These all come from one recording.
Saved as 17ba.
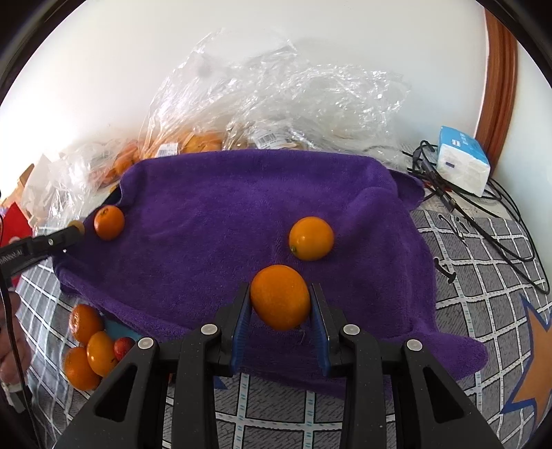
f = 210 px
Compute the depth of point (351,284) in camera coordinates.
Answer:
14.6 cm
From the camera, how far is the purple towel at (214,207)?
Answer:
21.6 cm
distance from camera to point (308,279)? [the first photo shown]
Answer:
15.3 cm
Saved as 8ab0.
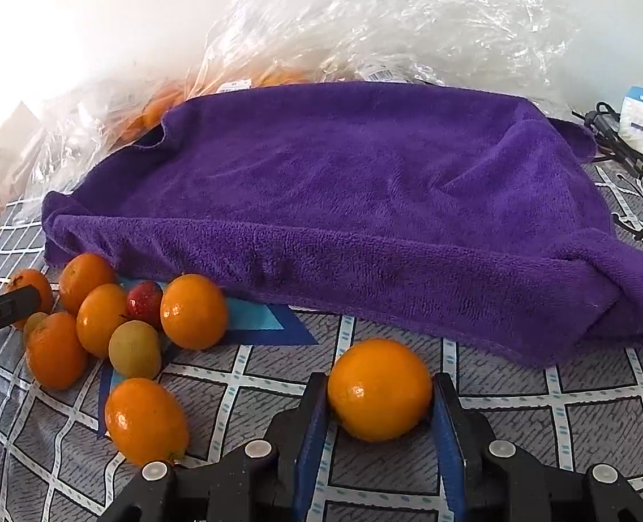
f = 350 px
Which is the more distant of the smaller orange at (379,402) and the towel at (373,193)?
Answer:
the towel
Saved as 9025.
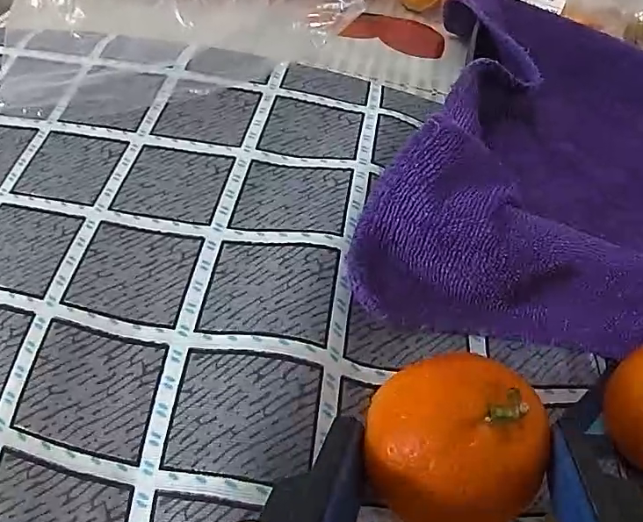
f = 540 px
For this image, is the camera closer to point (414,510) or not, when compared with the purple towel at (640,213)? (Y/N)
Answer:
Y
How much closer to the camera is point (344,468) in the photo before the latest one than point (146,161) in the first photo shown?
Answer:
15.4 cm
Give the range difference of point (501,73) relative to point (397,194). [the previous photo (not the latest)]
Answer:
10.7 cm
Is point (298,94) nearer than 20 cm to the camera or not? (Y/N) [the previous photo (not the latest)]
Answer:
N
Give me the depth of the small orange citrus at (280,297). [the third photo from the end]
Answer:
10.0 cm
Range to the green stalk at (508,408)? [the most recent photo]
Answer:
9.9 cm
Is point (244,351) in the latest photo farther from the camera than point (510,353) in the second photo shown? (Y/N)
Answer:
Y
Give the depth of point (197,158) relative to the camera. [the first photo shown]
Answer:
24.2 cm
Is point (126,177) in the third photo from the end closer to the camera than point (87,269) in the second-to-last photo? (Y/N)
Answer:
N
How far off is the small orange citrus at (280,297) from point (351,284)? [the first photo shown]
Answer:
6.9 cm
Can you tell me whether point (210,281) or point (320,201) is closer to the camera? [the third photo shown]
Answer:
point (210,281)
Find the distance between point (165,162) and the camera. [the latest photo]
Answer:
18.6 cm
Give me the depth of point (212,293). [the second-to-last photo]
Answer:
14.1 cm
